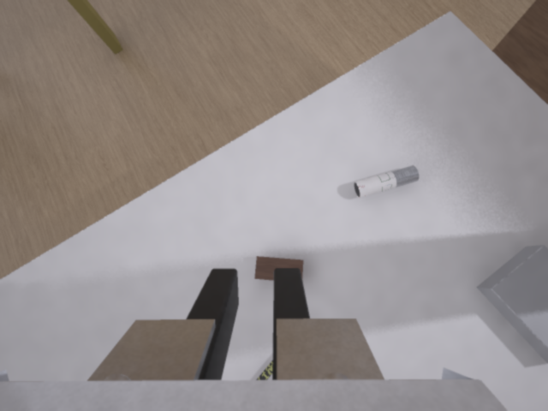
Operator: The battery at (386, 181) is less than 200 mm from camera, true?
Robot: no
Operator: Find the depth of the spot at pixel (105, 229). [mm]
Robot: Around 330 mm.
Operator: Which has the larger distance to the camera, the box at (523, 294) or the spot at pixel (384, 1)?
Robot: The spot at pixel (384, 1) is farther.
